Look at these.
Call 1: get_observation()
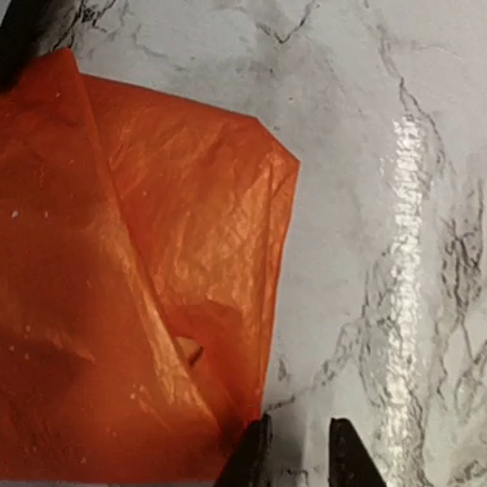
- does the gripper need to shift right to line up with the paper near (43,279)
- No
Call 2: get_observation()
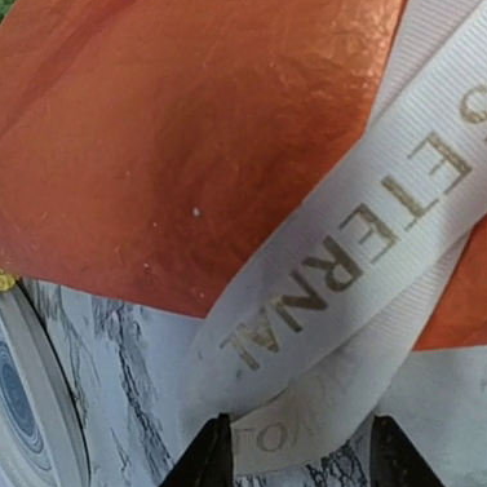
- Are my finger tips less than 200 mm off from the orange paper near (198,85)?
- Yes
